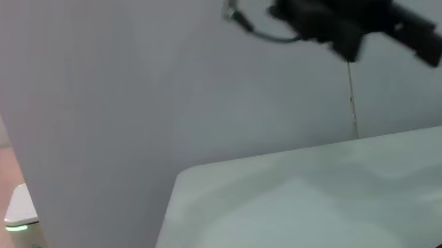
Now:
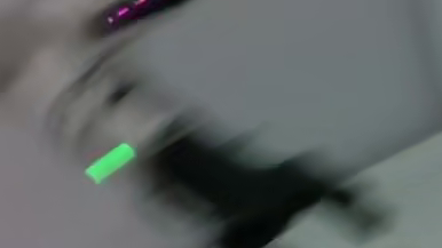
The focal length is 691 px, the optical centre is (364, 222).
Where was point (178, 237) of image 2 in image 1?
[314, 118]
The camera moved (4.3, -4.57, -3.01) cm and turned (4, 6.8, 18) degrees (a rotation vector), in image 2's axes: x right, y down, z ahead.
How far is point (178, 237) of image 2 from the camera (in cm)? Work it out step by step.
Same point in image 1: (314, 118)
Lens distortion: small
Corrected for the turn = (314, 118) rotated by (-4, -6.8, -18) degrees = (210, 198)
Parallax in y = 198 − 237 = -39 px
Pixels from centre = 198 − 222 = -24 px
Depth = (focal length × move down − pixels from centre × move ahead) / parallax = (691 × (-4.57) − (-24) × (-3.01)) / (-39) = (-3157.87 − 72.24) / (-39) = -3230.11 / (-39) = 82.8 cm
